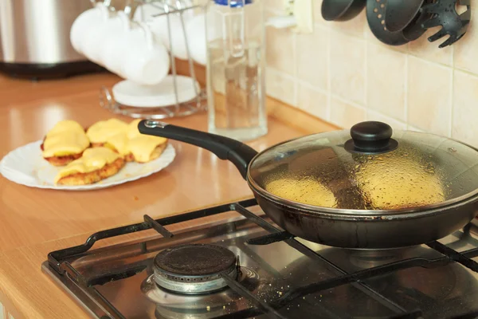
Input: From the white mug seen at (x=144, y=57), how far is the white plate seen at (x=155, y=92)? Reply in plain English.
Output: They're about 0.11m apart.
Input: How much distance lies between the black handle seen at (x=203, y=142) and the burner cap seen at (x=194, y=268), point to point? Reply in plain English.
Output: That's roughly 0.21m.
Input: Estimate the actual length of the burner cap seen at (x=194, y=268). Reply in plain English.
Output: around 0.08m
Input: From the image, estimate how long the white plate seen at (x=155, y=92) really is. Reply in plain English.
Output: Around 0.13m, longest side.
